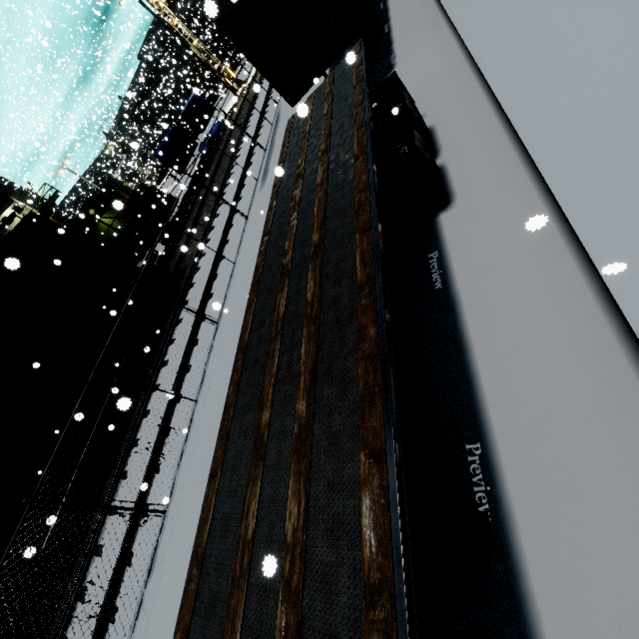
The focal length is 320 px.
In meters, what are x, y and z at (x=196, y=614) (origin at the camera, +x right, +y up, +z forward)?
(-0.94, -2.26, 2.44)

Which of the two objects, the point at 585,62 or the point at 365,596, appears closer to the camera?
the point at 365,596

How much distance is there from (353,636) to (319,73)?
34.7 ft

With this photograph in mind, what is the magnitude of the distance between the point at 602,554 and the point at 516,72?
5302mm

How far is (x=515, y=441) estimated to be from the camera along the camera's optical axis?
9.28 feet

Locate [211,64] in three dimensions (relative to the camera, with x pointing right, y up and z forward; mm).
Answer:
(-10002, 23554, 29500)

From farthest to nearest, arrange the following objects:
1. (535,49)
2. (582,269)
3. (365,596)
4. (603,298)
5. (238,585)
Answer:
(535,49) > (582,269) > (603,298) > (238,585) > (365,596)

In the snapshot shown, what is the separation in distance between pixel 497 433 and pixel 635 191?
231 centimetres

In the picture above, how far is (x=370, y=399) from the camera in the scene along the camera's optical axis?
2.14 meters

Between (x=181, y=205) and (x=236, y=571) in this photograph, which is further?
(x=181, y=205)

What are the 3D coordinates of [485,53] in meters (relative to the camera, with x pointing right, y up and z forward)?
(2.53, 4.06, 4.87)

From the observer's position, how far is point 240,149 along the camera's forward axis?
1642 centimetres

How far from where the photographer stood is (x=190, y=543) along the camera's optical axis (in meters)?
5.11

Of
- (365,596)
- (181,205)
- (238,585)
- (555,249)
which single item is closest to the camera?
(365,596)

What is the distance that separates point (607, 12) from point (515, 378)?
4.24 meters

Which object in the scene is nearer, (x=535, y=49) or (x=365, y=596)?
(x=365, y=596)

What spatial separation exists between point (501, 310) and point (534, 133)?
6.64 feet

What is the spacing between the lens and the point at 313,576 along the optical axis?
1.89 meters

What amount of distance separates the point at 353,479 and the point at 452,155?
203 inches

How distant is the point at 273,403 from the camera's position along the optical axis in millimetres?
2922

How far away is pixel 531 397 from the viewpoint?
2.88 m

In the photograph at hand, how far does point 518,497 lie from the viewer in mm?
2643

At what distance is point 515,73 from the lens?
4211 millimetres
